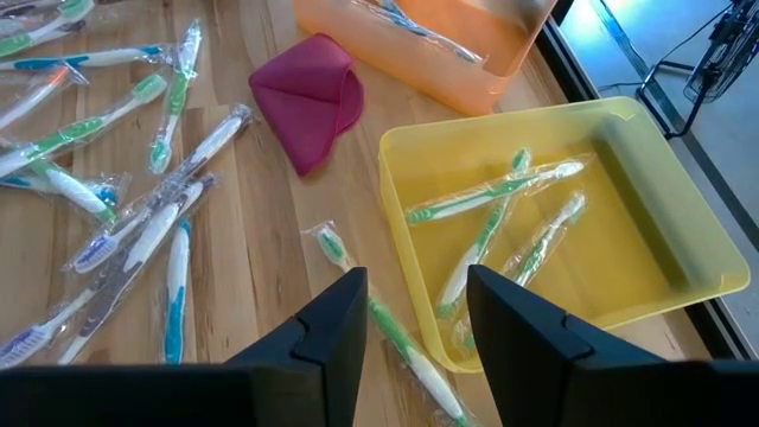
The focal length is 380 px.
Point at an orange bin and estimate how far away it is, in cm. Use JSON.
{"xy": [491, 25], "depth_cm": 46.1}
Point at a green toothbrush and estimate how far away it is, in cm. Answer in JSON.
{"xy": [433, 381], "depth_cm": 27.8}
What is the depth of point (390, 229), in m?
0.336
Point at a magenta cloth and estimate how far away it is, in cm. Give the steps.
Location: (306, 88)
Edges: (271, 127), (356, 76)
Apparent span = sqrt((356 - 271)^2 + (127 - 76)^2) = 99 px
Physical span ≈ 9.7 cm
Distance from the camera = focal length * physical span / apparent span = 380 * 9.7 / 99 = 37.2 cm
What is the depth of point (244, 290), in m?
0.298
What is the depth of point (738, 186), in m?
1.551
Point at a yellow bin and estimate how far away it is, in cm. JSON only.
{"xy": [646, 259], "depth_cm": 35.4}
